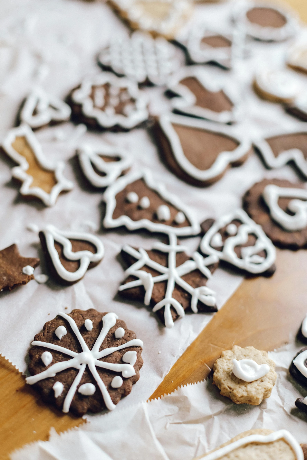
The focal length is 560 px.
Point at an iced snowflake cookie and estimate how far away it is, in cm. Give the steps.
Pixel: (84, 361)
Opposite edges: (30, 372), (141, 350)
Span in pixels = √((141 - 30)² + (372 - 350)²) = 113 px
Real span ≈ 6.4 cm
Depth = focal length · real span / span in pixels = 560 · 6.4 / 113 = 31.7 cm
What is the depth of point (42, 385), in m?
0.311
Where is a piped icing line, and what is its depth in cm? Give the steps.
Pixel: (86, 359)
Opposite edges: (26, 382), (141, 340)
Span in pixels = √((141 - 26)² + (382 - 340)²) = 122 px
Real span ≈ 6.9 cm
Depth = focal length · real span / span in pixels = 560 · 6.9 / 122 = 31.7 cm
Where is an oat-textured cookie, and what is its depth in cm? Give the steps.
Pixel: (240, 384)
Opposite edges: (215, 362), (271, 390)
Span in pixels = √((271 - 215)² + (390 - 362)²) = 63 px
Real span ≈ 3.6 cm
Depth = focal length · real span / span in pixels = 560 · 3.6 / 63 = 32.0 cm
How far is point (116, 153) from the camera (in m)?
0.419
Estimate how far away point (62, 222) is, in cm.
38.4
